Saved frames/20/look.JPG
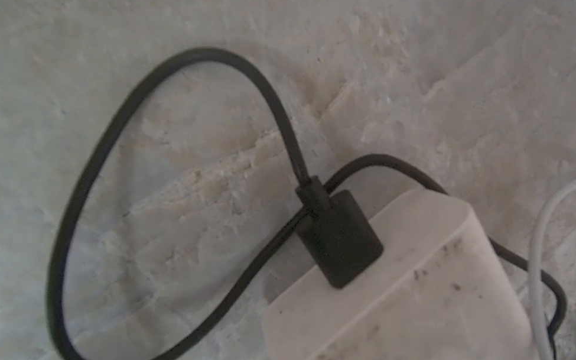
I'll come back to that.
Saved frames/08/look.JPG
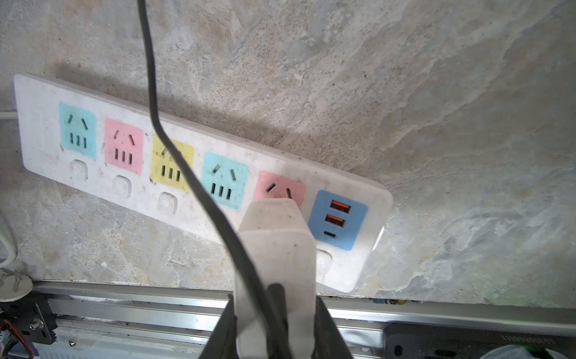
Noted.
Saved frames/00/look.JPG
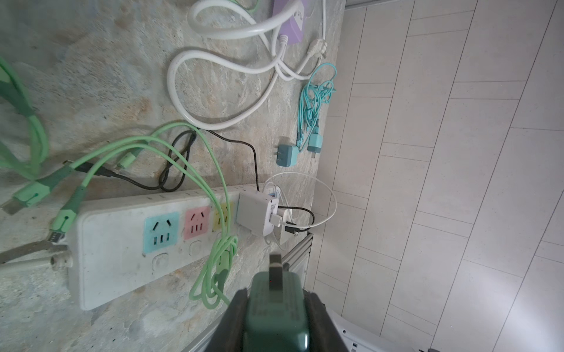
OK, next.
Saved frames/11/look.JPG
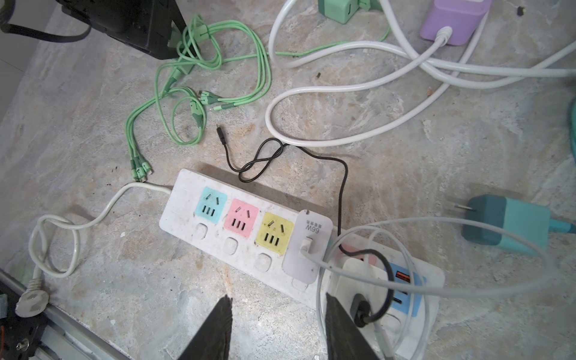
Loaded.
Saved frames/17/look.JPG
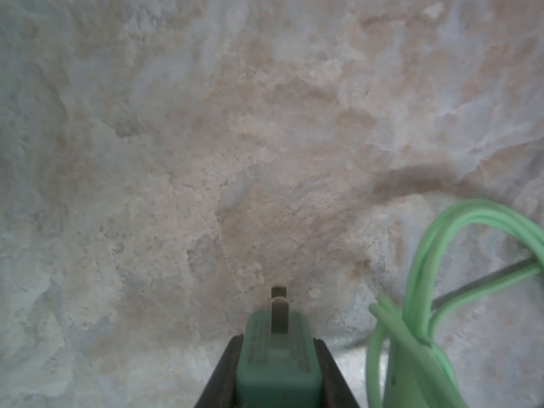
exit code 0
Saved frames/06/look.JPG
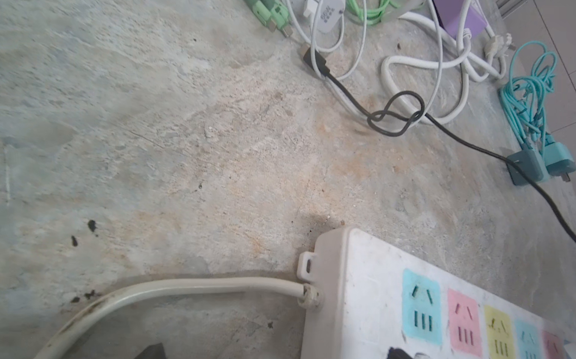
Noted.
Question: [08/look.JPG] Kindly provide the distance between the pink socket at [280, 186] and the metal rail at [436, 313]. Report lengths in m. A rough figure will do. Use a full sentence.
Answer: The distance separating the pink socket at [280, 186] and the metal rail at [436, 313] is roughly 0.16 metres.

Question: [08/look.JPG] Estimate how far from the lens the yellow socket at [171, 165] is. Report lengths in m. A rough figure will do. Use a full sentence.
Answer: The yellow socket at [171, 165] lies at roughly 0.15 metres from the camera.

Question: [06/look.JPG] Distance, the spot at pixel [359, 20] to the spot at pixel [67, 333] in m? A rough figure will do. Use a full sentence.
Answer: A straight line from the spot at pixel [359, 20] to the spot at pixel [67, 333] would be 0.33 metres long.

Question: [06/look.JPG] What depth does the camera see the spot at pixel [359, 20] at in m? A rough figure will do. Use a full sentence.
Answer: In camera coordinates, the spot at pixel [359, 20] has a depth of 0.29 metres.

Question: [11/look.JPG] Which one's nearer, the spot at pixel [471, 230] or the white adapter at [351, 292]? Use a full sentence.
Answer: The nearer to the camera, of the spot at pixel [471, 230] and the white adapter at [351, 292], is the white adapter at [351, 292].

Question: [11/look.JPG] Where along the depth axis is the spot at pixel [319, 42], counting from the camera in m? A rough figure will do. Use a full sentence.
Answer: Judging by eye, the spot at pixel [319, 42] is 0.28 metres from the camera.

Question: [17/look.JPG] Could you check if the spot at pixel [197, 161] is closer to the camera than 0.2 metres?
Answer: Yes

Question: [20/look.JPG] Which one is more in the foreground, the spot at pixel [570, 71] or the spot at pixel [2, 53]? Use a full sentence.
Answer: The spot at pixel [570, 71] and the spot at pixel [2, 53] differ in depth, and the closer of them is the spot at pixel [2, 53].

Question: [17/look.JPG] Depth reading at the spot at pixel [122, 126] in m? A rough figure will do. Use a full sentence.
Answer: Looking through the camera, the spot at pixel [122, 126] is about 0.11 metres away.

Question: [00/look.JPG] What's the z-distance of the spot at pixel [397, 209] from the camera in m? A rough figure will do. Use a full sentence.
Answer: The spot at pixel [397, 209] lies at roughly 0.62 metres from the camera.

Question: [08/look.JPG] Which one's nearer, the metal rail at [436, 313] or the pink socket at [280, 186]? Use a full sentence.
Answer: Looking at the metal rail at [436, 313] and the pink socket at [280, 186], the camera sits closer to the pink socket.

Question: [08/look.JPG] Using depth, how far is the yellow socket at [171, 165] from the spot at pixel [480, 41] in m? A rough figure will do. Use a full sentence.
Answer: The 3D distance between the yellow socket at [171, 165] and the spot at pixel [480, 41] comes to 0.22 metres.

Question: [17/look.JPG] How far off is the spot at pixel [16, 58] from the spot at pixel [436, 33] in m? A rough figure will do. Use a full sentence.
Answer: In the real scene, the spot at pixel [436, 33] and the spot at pixel [16, 58] are separated by 0.18 metres, point to point.

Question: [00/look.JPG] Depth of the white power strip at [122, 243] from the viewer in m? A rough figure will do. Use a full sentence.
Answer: The camera depth at the white power strip at [122, 243] is 0.17 metres.

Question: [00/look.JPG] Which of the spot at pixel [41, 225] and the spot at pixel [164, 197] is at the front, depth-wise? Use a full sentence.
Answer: Between the spot at pixel [41, 225] and the spot at pixel [164, 197], the lens is nearest to the spot at pixel [41, 225].

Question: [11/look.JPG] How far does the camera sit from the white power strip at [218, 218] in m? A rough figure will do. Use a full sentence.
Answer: The photo places the white power strip at [218, 218] at a depth of 0.24 metres.

